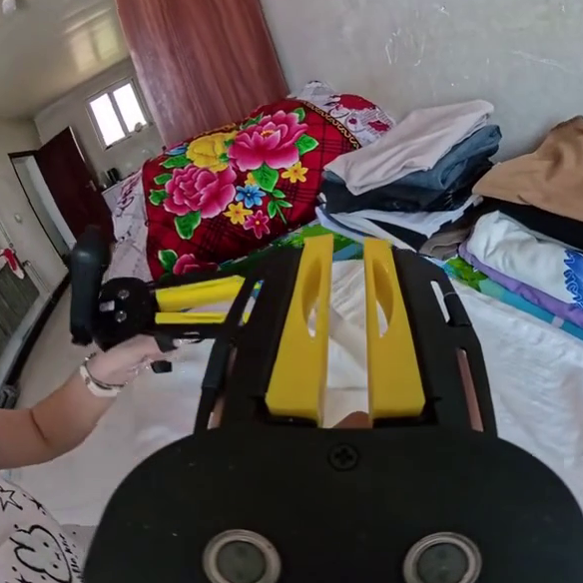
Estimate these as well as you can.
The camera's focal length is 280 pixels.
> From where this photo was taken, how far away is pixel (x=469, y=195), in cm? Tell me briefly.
I'd say 53.0 centimeters.
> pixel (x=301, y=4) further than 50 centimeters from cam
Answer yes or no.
yes
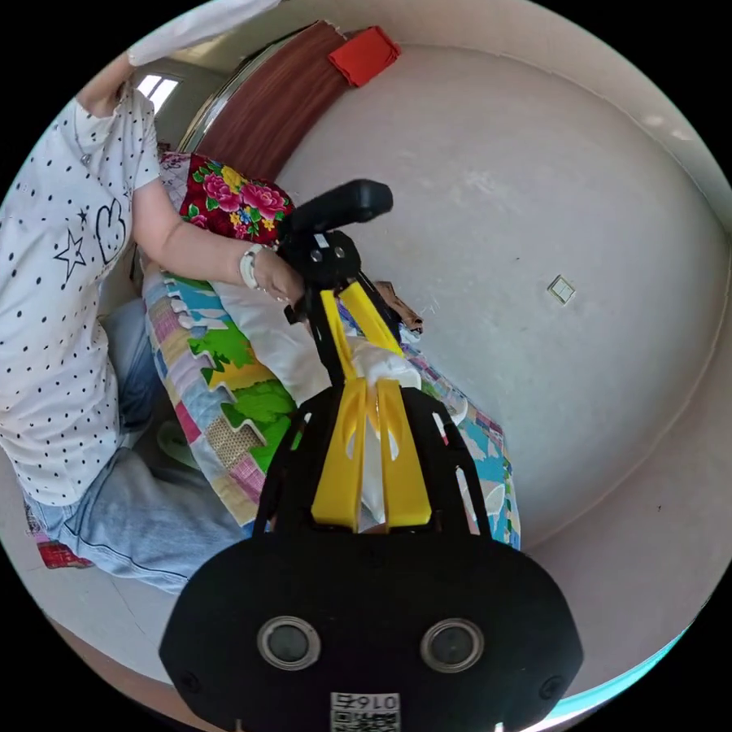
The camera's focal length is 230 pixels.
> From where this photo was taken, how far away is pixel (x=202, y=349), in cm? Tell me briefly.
I'd say 42.9 centimeters.
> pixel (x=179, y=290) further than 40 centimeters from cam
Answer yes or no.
yes
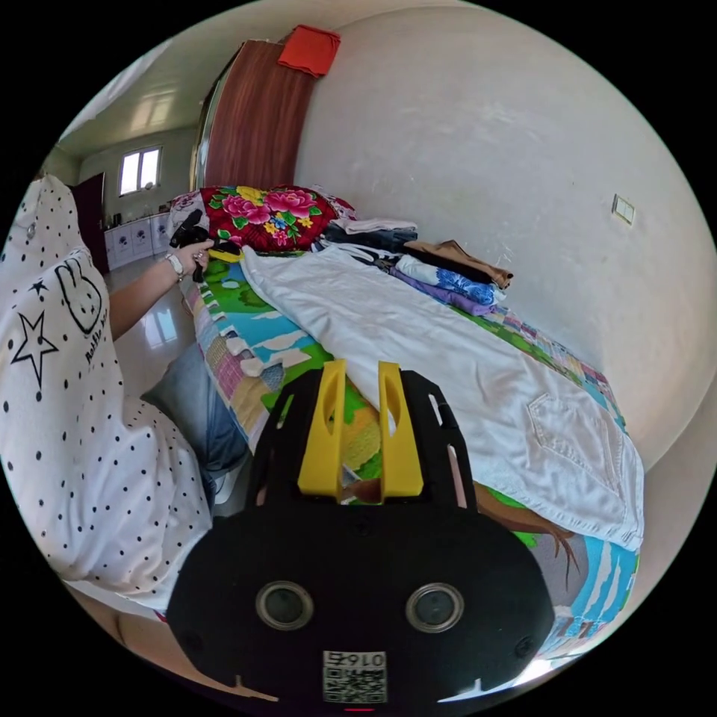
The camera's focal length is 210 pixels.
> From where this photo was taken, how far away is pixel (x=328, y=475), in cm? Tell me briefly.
I'd say 6.3 centimeters.
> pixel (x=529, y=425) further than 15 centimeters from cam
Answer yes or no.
yes
